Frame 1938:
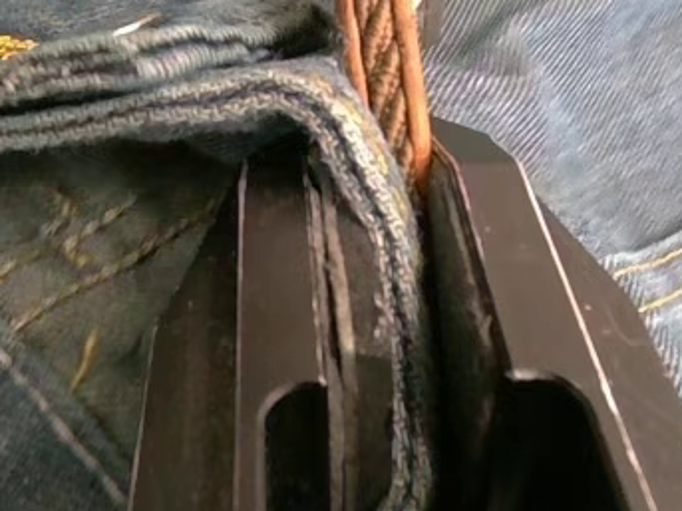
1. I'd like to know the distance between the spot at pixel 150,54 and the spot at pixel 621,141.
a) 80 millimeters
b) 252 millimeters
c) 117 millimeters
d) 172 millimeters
a
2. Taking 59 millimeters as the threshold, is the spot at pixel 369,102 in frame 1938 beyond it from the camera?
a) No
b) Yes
b
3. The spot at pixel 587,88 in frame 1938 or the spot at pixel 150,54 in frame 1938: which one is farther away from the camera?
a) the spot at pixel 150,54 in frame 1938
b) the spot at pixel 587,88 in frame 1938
b
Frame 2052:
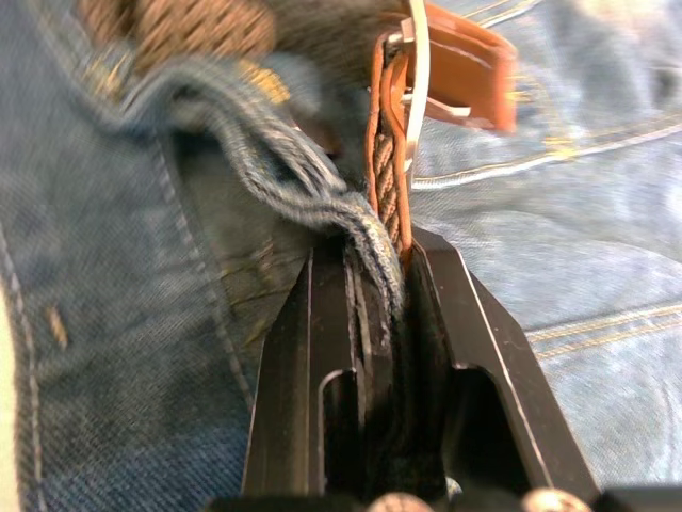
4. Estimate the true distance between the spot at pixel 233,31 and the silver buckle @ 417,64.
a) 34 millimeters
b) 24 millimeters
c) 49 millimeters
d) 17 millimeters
c
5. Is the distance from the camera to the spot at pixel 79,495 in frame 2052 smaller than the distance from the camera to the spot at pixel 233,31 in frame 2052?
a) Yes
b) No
a
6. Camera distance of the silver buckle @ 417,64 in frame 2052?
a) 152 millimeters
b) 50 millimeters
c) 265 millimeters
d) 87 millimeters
d
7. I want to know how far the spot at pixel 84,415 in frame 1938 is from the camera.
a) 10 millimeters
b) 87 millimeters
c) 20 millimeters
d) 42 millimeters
b
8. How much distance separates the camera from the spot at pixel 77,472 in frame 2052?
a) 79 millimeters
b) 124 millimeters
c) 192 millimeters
a
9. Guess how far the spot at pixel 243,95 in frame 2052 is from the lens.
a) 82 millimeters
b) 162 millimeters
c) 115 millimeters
a
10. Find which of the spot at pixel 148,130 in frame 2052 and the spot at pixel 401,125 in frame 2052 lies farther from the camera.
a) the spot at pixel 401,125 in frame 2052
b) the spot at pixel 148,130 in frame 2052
b
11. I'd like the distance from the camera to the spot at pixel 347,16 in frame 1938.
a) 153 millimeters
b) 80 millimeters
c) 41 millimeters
b
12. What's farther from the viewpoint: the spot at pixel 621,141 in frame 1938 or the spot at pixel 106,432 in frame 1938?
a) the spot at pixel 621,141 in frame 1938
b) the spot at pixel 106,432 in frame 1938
a
